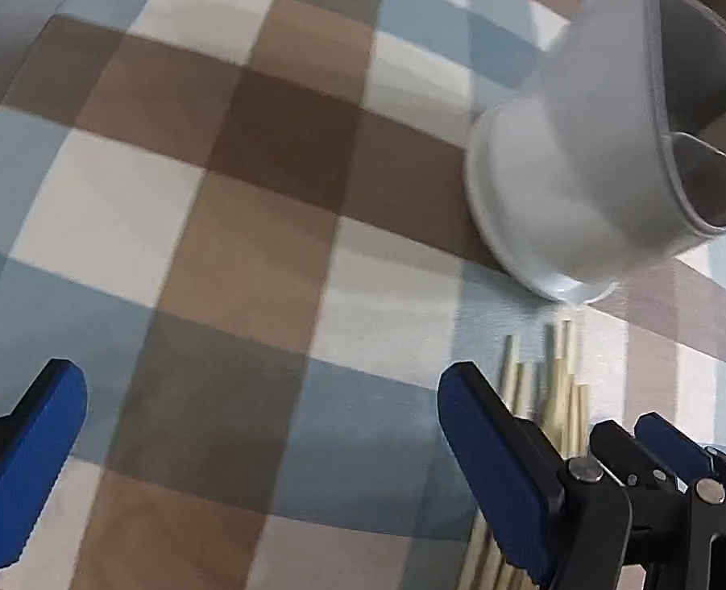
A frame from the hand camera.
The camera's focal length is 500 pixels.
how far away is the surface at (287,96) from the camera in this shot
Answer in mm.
222 millimeters
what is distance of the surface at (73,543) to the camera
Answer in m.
0.140 meters
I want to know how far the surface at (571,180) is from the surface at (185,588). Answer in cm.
20.9 centimeters
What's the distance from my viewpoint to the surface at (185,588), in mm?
152 millimeters
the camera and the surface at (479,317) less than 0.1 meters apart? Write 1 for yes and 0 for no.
0
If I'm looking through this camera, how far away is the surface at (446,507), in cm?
20.0 centimeters
